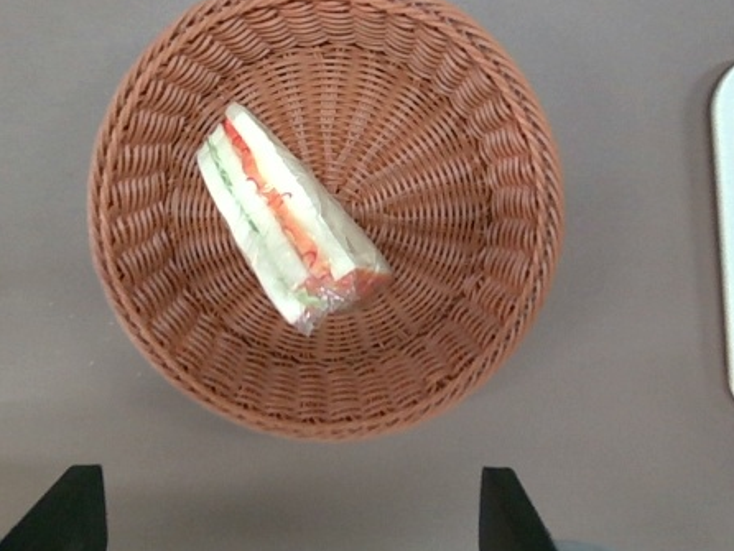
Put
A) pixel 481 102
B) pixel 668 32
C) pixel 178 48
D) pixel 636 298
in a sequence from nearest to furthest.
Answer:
pixel 178 48 < pixel 481 102 < pixel 668 32 < pixel 636 298

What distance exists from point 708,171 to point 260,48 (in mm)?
315

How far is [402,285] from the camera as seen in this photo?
44.4 cm

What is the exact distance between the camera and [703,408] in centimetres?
49.3

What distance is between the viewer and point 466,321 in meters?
0.438

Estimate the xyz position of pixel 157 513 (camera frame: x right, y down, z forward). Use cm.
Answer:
(-16.7, 19.0, 50.2)

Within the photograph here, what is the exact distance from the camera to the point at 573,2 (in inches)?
16.43

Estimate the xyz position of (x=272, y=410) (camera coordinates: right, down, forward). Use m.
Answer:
(-0.064, 0.091, 0.430)

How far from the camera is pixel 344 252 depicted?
12.94 inches

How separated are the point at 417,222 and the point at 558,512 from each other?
265 millimetres

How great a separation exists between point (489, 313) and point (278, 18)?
228mm

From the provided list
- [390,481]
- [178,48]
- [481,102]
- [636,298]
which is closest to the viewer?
[178,48]

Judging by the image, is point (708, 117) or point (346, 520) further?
point (346, 520)

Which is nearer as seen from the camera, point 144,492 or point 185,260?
point 185,260

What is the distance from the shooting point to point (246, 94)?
1.349ft

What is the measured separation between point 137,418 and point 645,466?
15.55 inches

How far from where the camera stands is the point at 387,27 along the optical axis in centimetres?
38.1

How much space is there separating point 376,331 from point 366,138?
0.134 metres

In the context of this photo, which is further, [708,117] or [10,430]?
[10,430]

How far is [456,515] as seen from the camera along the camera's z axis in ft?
1.673

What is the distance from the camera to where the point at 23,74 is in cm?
41.7

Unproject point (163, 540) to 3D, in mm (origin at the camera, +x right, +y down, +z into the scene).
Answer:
(-164, 214, 508)

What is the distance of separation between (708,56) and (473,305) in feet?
0.744
